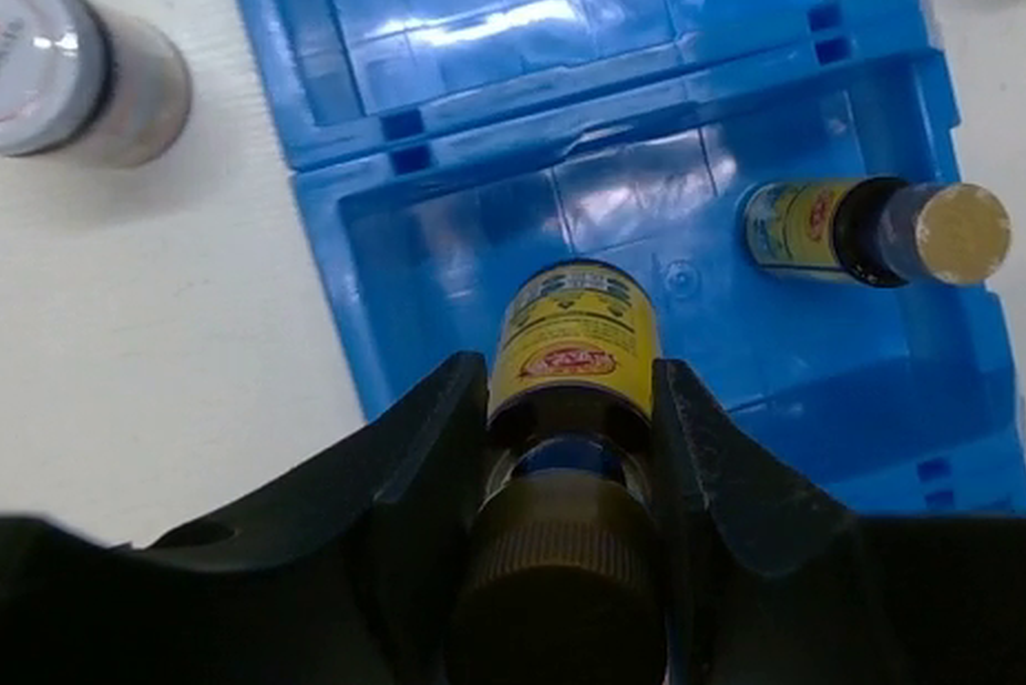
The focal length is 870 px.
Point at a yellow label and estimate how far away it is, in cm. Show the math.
Location: (579, 326)
Endpoints: (502, 337), (657, 339)
Span in the image = sqrt((657 - 502)**2 + (339 - 337)**2) = 155 px
Physical span ~ 3.3 cm
Depth = focal length * physical span / span in the image = 870 * 3.3 / 155 = 18.5 cm
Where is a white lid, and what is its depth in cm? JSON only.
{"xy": [7, 58], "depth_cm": 26.2}
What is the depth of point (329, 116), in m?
0.281
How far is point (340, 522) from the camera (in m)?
0.076
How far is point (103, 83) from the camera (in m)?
0.280
